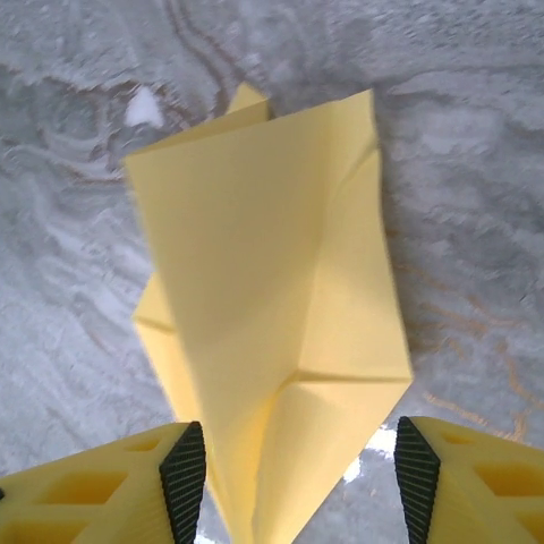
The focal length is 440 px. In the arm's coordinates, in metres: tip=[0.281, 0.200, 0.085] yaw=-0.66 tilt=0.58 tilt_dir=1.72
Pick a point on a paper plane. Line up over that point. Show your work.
Paper plane: at (272, 295)
Where the gripper would land: (378, 367)
Offset right in the image ≈ -0.032 m
Offset up in the image ≈ 0.025 m
Image right, in the arm's axes = (cos(yaw), sin(yaw)) = (cos(-0.66), sin(-0.66)) = (0.790, -0.613)
Image up, in the arm's axes = (-sin(yaw), cos(yaw)) = (0.613, 0.790)
Move = offset right × image right + offset up × image up = -0.032 × (0.790, -0.613) + 0.025 × (0.613, 0.790) = (-0.010, 0.039) m
Goal = tip + move = (0.281, 0.200) + (-0.010, 0.039) = (0.271, 0.239) m
Length of the move = √((-0.010)² + 0.039²) = 0.040 m
Already lined up (within 0.02 m)? 0.040 ≥ 0.02, so no
